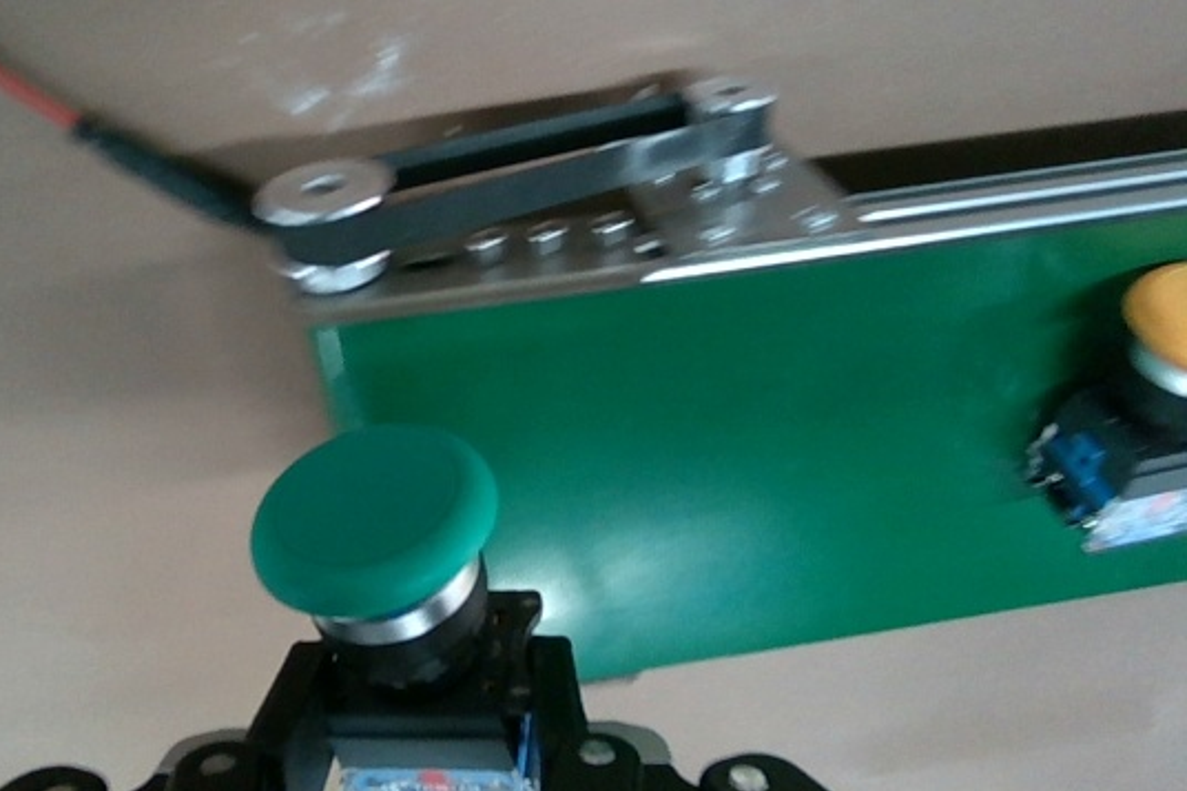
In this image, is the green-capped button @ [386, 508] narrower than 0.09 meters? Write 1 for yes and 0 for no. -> 1
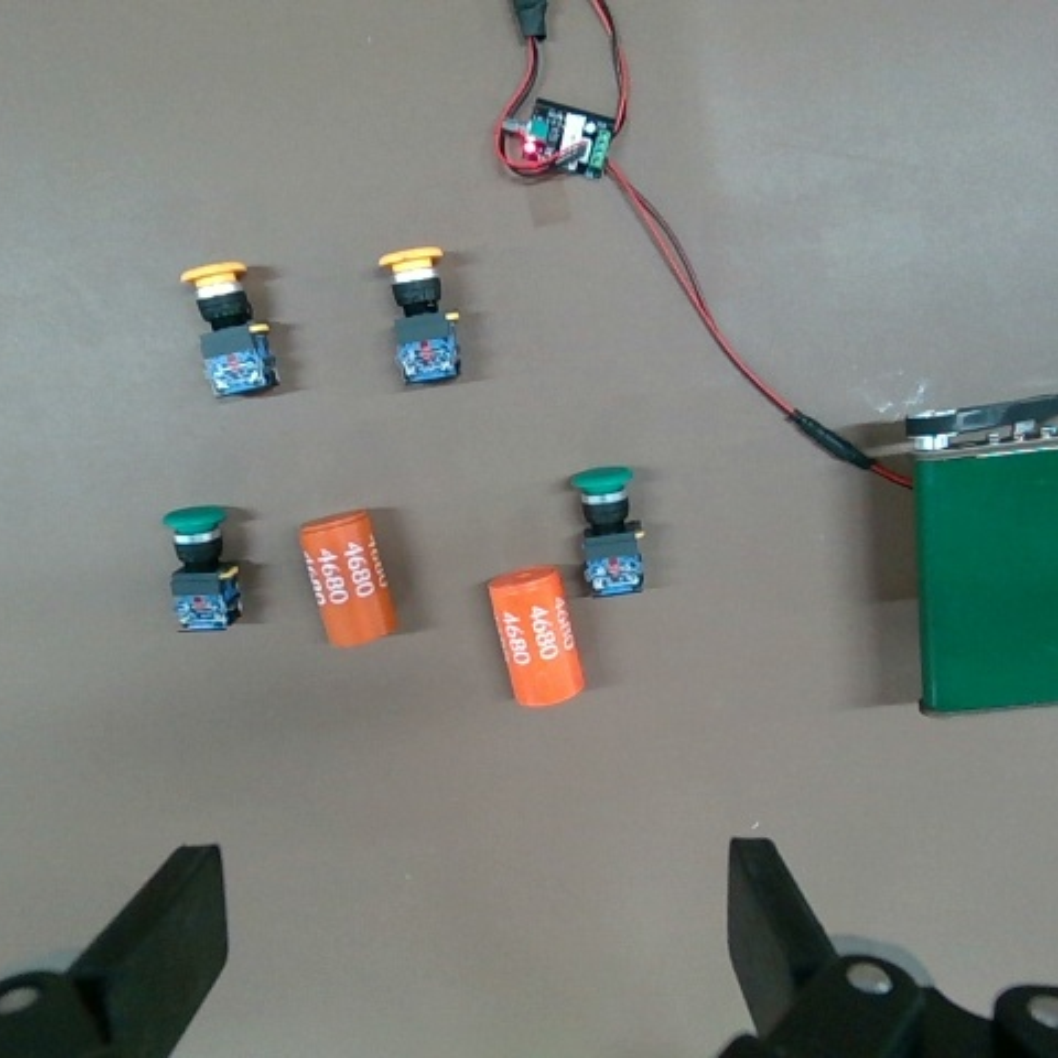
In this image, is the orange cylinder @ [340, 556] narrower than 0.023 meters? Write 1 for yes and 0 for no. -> 0
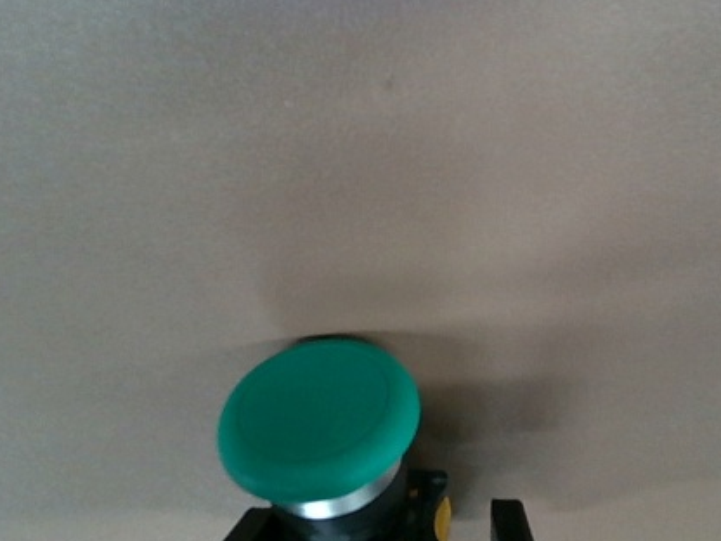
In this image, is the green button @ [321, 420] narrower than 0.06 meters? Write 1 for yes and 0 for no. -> 1
